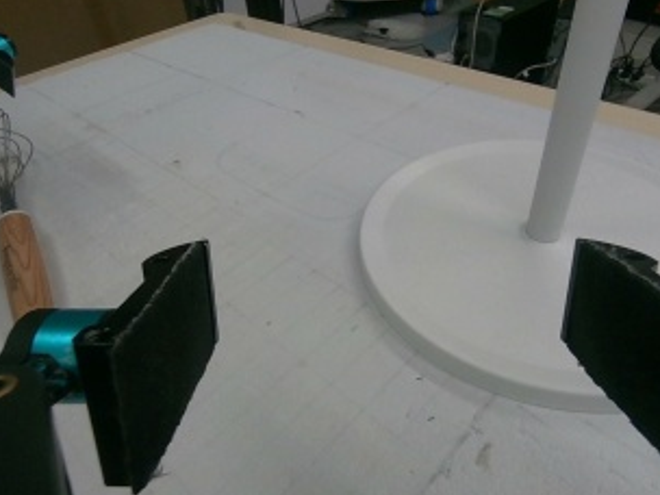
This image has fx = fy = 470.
**Is the surface at (365, 85) more in the foreground than the surface at (11, 172)? Return JSON.**
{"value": false}

**Measure the straight-line distance from the surface at (365, 85) to the surface at (307, 339). Use m. Return JSON.**
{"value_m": 0.308}

**Which is closer to the camera if you compare the surface at (307, 339) and the surface at (14, 127)? Return JSON.**
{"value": "surface at (307, 339)"}

**does the camera sit more than 0.6m from the surface at (268, 176)
Return JSON.**
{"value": false}

**Tell me the distance between the camera and the surface at (622, 265). Use m. Return JSON.**
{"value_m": 0.084}

